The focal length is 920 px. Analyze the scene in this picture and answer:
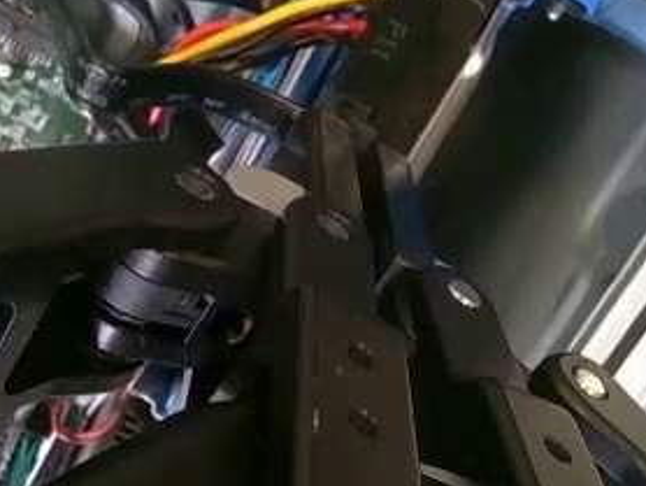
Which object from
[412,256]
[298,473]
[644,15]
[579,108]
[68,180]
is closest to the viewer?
[298,473]

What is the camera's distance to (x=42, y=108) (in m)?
0.30

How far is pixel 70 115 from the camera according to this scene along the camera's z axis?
0.30 metres

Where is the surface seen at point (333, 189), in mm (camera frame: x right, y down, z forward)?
(1, -7, 127)

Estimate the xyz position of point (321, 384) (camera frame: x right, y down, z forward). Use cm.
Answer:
(0.0, 1.3, 8.6)

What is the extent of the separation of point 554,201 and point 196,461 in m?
0.16

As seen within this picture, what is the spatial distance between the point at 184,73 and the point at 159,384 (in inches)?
2.28

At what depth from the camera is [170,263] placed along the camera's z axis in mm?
104

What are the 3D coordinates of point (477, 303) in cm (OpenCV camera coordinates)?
(2.0, 0.8, 12.1)

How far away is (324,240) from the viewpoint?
0.377 ft

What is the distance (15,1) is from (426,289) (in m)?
0.22

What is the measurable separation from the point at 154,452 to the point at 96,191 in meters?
0.03

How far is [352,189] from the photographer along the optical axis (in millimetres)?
130

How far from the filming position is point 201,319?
0.11m

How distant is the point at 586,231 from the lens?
199mm

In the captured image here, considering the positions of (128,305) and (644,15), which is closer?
(128,305)

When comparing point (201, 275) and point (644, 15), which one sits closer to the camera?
point (201, 275)

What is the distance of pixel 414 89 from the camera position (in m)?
0.17

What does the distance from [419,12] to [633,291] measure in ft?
0.20

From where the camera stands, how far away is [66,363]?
106 mm

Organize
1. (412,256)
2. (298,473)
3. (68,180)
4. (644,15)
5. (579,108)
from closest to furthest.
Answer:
(298,473) → (68,180) → (412,256) → (644,15) → (579,108)

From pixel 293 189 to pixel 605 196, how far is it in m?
0.10
